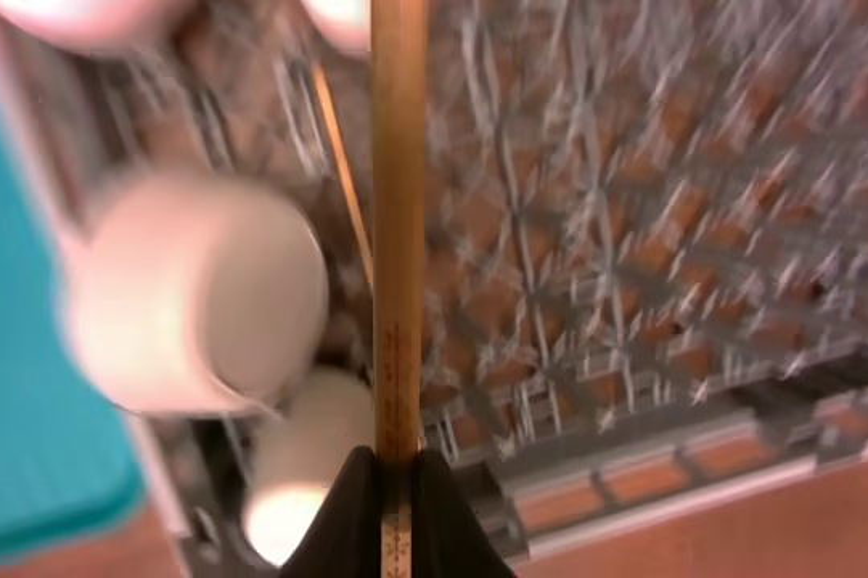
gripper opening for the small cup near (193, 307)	10.9 cm
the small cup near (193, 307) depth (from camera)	18.7 cm
